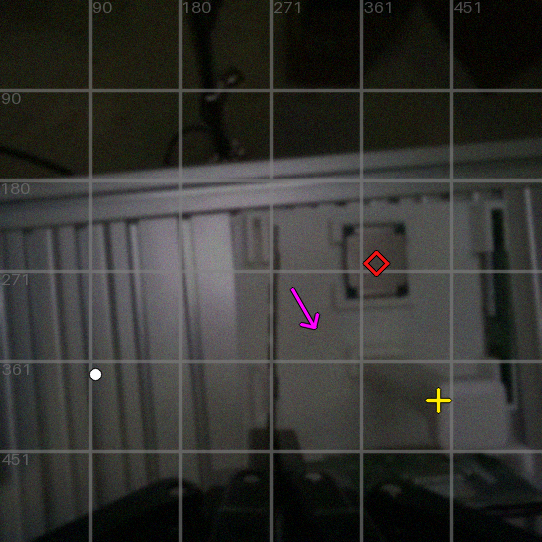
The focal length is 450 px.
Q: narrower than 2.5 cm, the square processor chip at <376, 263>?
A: No.
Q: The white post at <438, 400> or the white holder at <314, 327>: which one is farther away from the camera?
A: The white holder.
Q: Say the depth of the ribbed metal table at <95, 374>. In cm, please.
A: 33.2 cm.
